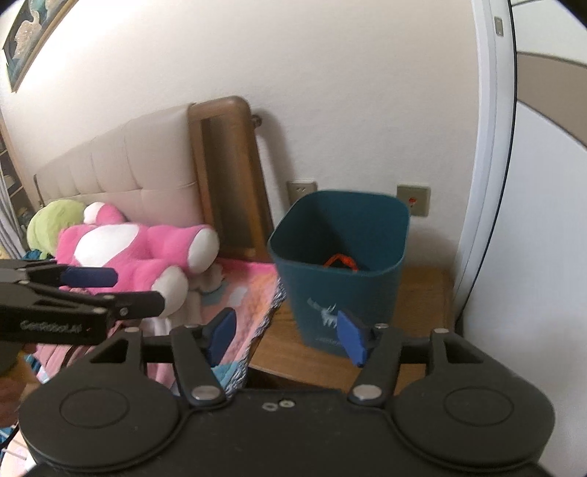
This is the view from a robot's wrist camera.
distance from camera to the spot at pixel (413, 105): 43.4 cm.
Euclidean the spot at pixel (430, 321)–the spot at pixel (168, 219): 74.7 cm.
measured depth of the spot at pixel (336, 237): 56.4 cm.
